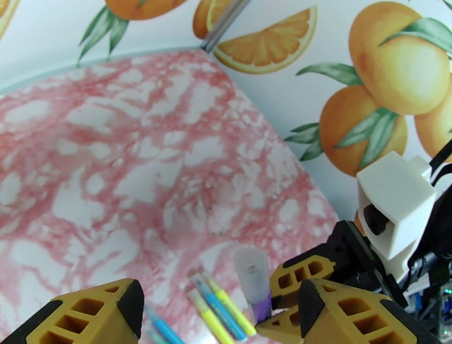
Wrist image vertical direction from the gripper axis for the yellow pen at (212,321) ... Down
the blue pen at (196,278) lateral position vs fingertips ... Left 4 cm
the yellow pen at (212,321) left-right relation to gripper ... Left
